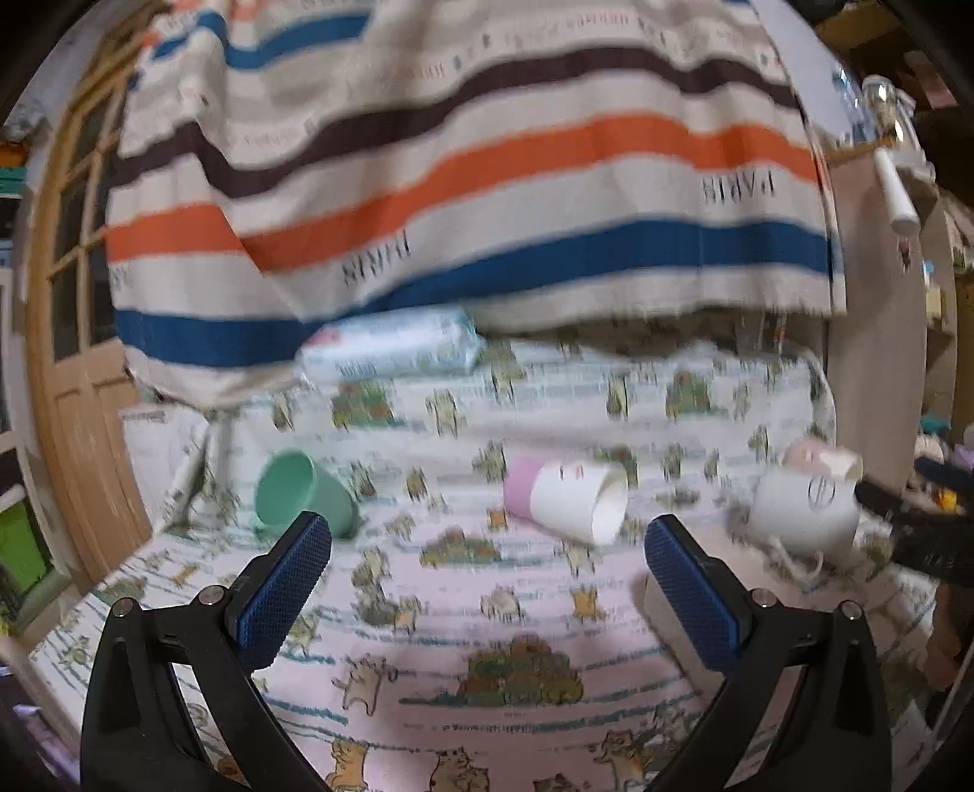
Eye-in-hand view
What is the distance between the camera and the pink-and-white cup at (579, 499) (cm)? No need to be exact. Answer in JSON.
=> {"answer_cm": 31}
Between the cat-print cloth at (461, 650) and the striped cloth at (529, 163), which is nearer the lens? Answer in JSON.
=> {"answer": "cat-print cloth"}
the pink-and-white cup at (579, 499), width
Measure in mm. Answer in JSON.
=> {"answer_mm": 71}
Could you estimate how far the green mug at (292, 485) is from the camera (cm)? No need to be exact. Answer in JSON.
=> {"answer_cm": 38}
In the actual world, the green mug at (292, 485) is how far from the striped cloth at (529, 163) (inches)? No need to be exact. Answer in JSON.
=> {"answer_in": 19}
